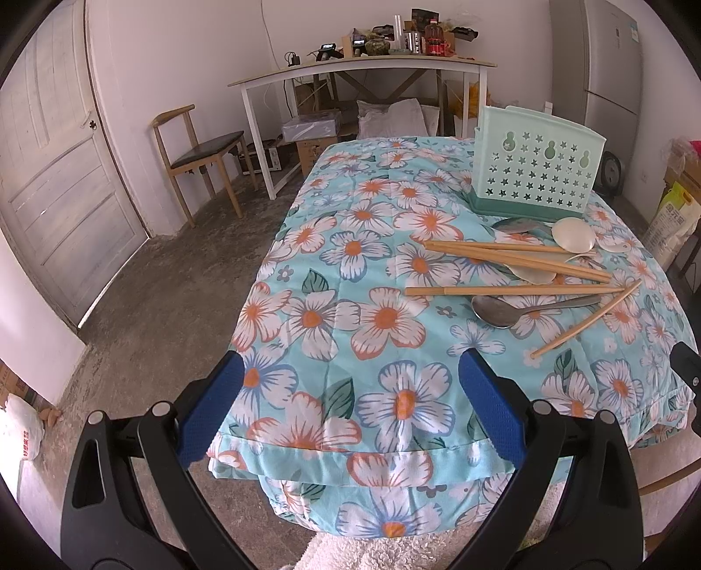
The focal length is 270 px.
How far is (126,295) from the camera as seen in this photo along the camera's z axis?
1.047m

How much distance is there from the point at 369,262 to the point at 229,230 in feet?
4.196

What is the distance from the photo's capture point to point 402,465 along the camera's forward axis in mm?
139

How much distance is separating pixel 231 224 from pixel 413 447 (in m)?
1.460

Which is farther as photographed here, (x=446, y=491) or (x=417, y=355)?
(x=417, y=355)

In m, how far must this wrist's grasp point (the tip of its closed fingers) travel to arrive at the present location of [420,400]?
0.073

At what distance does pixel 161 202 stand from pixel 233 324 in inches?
40.18

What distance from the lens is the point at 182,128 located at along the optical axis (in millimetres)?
1244

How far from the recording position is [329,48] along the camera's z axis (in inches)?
46.01

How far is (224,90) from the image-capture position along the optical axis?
147.8cm

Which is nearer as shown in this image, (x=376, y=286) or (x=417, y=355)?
(x=417, y=355)

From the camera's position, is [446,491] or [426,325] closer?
[446,491]

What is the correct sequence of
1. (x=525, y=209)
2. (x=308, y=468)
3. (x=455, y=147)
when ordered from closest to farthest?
(x=308, y=468) → (x=525, y=209) → (x=455, y=147)

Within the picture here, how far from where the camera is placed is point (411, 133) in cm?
146.3

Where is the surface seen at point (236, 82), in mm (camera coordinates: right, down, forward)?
(-566, -961, 970)

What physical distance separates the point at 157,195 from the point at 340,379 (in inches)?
64.85

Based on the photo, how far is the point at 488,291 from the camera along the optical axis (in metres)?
0.215

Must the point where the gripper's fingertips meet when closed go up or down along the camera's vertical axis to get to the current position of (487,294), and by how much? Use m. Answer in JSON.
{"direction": "up", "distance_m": 0.021}

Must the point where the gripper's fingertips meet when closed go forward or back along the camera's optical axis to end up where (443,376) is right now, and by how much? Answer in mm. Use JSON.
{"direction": "forward", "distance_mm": 41}

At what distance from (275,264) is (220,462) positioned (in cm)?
20.4

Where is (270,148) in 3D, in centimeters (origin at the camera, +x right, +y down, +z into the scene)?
(-58.3, -93.2, 171.3)

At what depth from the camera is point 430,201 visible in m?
0.315

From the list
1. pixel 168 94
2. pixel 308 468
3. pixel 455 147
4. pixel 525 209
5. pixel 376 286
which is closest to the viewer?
pixel 308 468

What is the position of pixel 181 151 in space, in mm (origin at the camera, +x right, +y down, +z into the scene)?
(-1057, -789, 1280)

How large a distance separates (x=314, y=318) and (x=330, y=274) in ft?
0.163

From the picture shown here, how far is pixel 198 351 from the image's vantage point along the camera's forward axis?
31.45 inches

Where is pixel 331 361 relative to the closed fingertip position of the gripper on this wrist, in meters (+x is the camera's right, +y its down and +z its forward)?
(-0.015, 0.025, 0.059)
